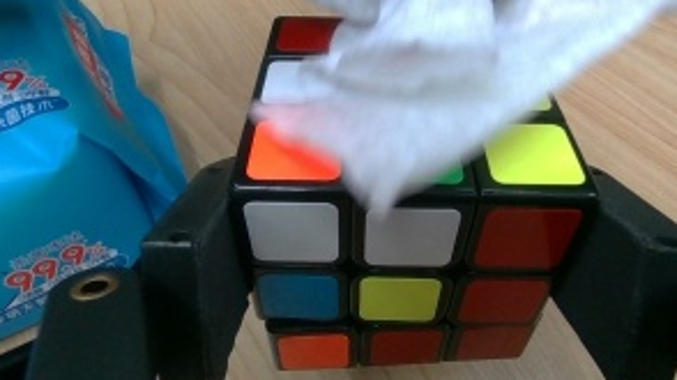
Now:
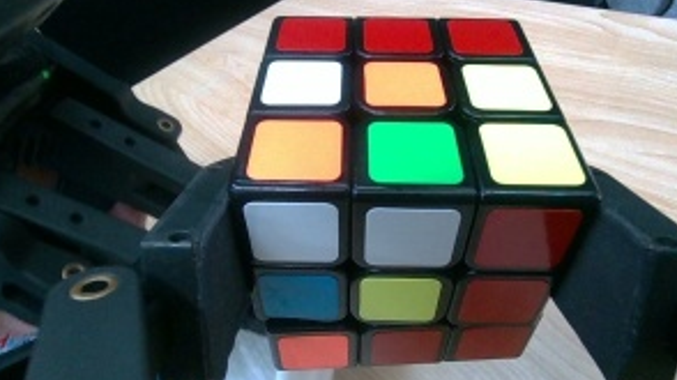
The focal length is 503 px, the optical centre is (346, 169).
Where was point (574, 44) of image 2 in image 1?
out of view
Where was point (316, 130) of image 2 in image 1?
moved
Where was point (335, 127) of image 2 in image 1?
moved
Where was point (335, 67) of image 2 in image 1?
moved
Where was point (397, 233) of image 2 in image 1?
moved
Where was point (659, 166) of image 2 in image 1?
out of view
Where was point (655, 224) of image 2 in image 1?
on the gripper
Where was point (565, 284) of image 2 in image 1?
on the gripper
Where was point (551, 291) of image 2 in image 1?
on the gripper
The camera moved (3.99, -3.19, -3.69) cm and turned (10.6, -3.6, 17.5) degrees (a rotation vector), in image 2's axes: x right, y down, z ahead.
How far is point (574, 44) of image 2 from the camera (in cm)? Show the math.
Same point in image 1: out of view, so can't triangulate
Depth by eye ~ 35.0 cm
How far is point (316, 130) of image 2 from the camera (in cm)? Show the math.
Same point in image 1: it moved, so can't triangulate
Depth by eye ~ 8.1 cm
